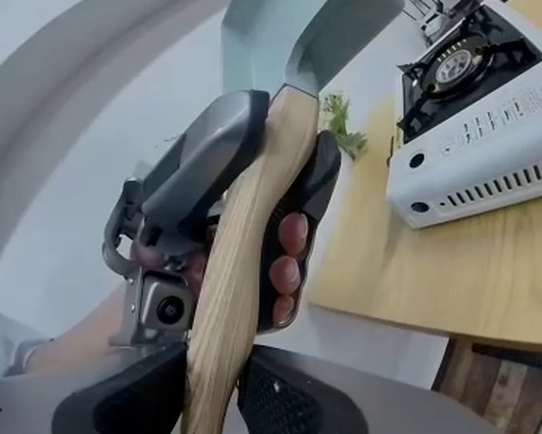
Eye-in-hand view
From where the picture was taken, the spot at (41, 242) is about 26 centimetres away.
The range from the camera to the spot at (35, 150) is 28 centimetres.
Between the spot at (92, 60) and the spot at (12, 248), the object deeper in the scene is the spot at (92, 60).
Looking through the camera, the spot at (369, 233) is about 40 centimetres away.
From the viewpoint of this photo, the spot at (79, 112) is 34 centimetres away.
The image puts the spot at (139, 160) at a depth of 38 centimetres.
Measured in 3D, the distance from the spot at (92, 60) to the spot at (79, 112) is 18 centimetres.
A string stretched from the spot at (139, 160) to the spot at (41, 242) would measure 25 centimetres.
